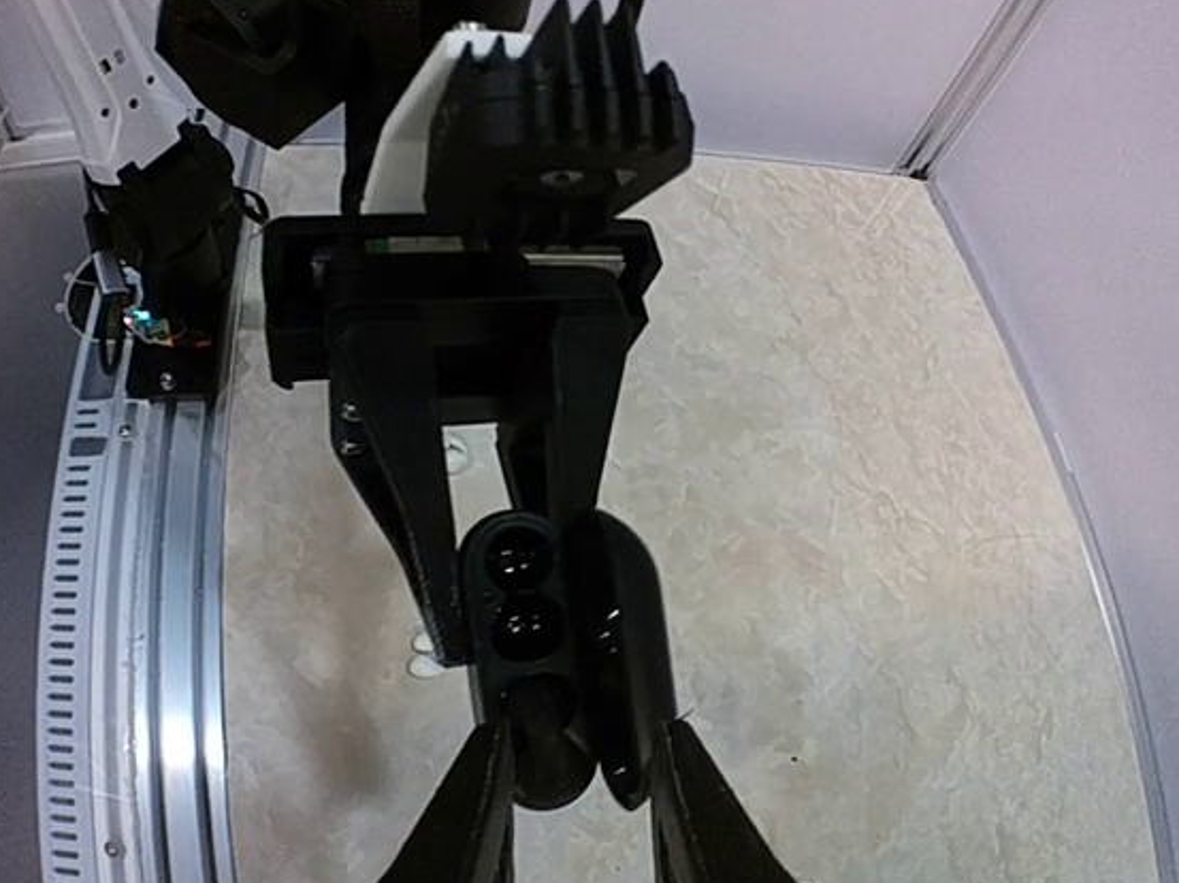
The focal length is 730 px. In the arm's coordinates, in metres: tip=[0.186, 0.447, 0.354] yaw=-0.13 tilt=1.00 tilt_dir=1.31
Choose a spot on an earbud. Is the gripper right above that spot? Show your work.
Earbud: pixel (553, 749)
Going straight down, the gripper lands at: (536, 763)
Error right in the picture ≈ 0.004 m
Error up in the picture ≈ 0.003 m
Picture right, in the arm's axes = (cos(yaw), sin(yaw)) = (cos(-0.13), sin(-0.13)) = (0.992, -0.130)
Picture up, in the arm's axes = (-sin(yaw), cos(yaw)) = (0.130, 0.992)
Move = error right × picture right + error up × picture up = 0.004 × (0.992, -0.130) + 0.003 × (0.130, 0.992) = (0.004, 0.002) m
Goal = tip + move = (0.186, 0.447) + (0.004, 0.002) = (0.190, 0.449) m
Length of the move = √(0.004² + 0.002²) = 0.004 m
Lined up (within 0.02 m)? 0.004 < 0.02, so yes
